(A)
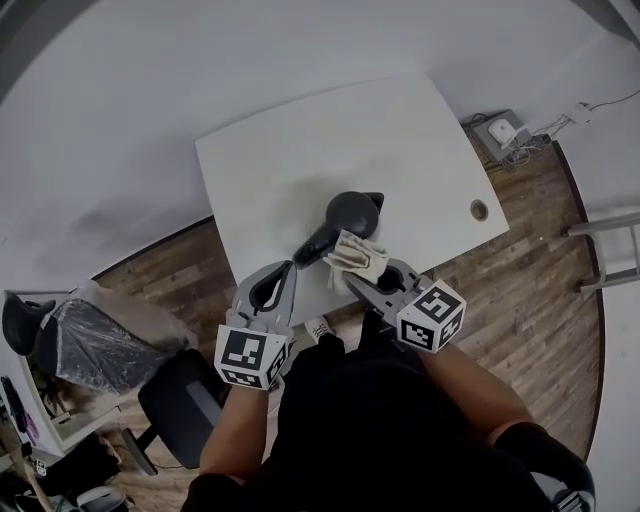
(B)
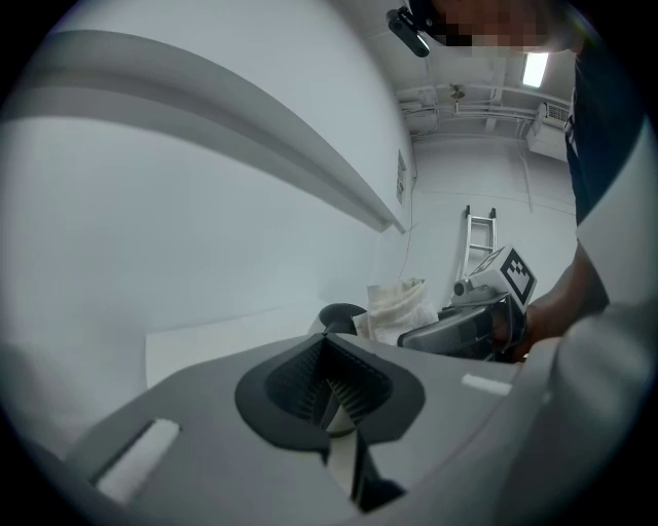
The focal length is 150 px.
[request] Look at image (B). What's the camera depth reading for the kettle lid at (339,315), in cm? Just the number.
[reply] 22.2
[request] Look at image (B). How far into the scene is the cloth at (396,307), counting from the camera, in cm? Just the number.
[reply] 14.5
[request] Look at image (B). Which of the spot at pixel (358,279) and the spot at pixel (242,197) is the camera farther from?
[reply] spot at pixel (358,279)
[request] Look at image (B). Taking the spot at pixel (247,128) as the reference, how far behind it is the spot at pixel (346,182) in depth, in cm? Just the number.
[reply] 43.7
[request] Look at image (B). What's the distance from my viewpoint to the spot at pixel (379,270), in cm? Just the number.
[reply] 171.5
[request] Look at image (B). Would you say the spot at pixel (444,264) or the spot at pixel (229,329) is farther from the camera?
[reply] spot at pixel (444,264)
